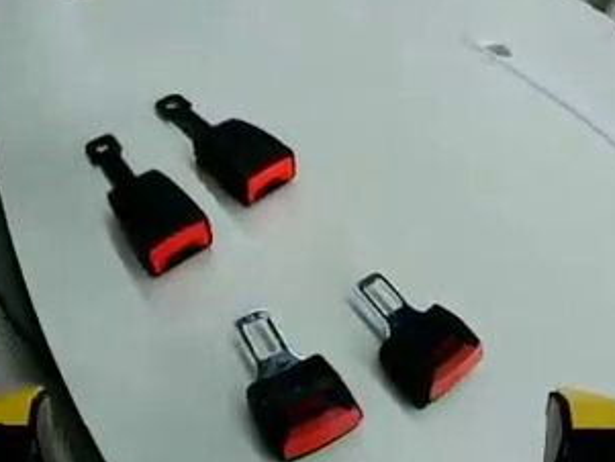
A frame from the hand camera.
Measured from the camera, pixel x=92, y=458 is 8 in away.
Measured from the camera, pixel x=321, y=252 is 12 in away.
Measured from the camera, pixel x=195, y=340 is 10 in away.
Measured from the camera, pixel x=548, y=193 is 15 in away.
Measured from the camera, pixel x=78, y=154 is 13 in away.
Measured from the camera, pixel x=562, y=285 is 12 in away.
